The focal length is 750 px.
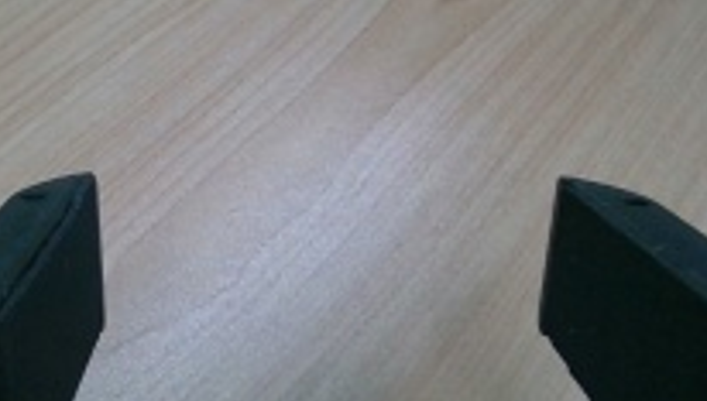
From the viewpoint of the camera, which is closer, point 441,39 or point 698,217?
point 698,217

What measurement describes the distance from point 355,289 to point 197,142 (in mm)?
51

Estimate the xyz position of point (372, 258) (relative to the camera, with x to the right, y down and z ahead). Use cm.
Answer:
(0.3, 1.2, 15.0)

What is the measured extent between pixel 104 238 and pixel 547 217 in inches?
3.57

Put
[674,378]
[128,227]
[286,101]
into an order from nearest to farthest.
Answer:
[674,378]
[128,227]
[286,101]

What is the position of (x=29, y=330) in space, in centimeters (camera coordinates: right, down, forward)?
(-3.2, 1.3, 7.1)

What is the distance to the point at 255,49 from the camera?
0.185 m

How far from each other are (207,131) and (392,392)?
0.072 meters

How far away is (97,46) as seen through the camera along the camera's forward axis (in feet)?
0.600

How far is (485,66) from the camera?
18.4 cm

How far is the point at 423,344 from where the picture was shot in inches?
5.50

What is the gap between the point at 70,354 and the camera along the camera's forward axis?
0.084 meters

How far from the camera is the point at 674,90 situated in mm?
181

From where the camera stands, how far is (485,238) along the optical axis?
15.4 centimetres

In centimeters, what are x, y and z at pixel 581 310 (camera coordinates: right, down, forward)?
(2.8, 1.4, 9.7)

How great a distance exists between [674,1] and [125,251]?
0.496ft

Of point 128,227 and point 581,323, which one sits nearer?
point 581,323

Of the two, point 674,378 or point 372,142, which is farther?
point 372,142

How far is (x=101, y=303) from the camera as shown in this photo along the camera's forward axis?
0.323ft

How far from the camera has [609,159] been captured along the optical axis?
16.8cm

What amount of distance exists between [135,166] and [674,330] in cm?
11.6

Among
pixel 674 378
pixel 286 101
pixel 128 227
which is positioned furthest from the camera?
pixel 286 101
